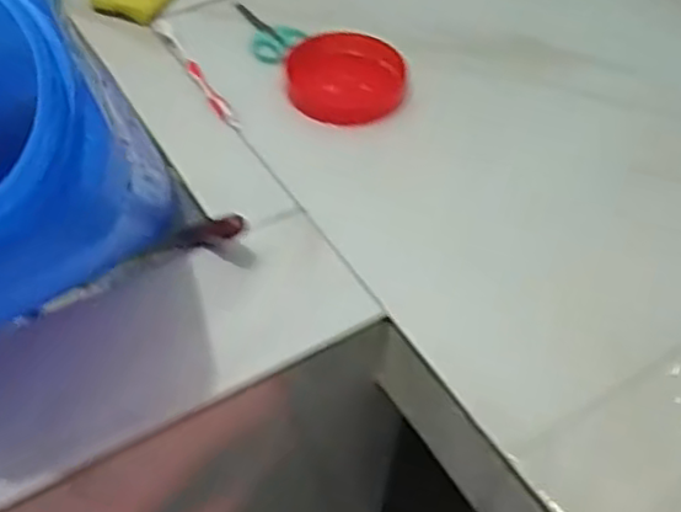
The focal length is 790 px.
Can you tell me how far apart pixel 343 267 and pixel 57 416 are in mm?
241

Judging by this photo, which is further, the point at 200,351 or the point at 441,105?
the point at 441,105

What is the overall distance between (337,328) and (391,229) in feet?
0.417

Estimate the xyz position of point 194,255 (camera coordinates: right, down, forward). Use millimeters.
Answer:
(-119, -1, 640)

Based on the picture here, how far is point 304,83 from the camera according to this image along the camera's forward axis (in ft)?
2.583

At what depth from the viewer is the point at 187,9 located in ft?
2.846

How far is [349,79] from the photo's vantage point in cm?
79.3

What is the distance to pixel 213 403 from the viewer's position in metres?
0.566

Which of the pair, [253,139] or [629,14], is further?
[629,14]

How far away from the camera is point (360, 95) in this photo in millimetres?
784

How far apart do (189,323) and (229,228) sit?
7.8 centimetres

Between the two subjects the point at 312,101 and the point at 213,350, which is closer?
the point at 213,350

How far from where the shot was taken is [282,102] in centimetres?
77.5

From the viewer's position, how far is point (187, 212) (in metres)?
0.711

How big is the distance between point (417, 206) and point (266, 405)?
0.226 m

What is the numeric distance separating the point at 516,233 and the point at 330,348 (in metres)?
0.212

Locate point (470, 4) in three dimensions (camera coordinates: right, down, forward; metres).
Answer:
(0.167, -0.324, 1.004)

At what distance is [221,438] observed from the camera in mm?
608

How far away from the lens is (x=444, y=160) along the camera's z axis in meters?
0.731

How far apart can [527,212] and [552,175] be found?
4.5 centimetres

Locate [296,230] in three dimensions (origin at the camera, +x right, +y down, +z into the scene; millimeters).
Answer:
(-37, -22, 665)

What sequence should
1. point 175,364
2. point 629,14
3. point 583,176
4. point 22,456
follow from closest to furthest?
point 22,456 < point 175,364 < point 583,176 < point 629,14

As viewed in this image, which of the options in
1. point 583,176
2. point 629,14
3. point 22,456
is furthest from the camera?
point 629,14
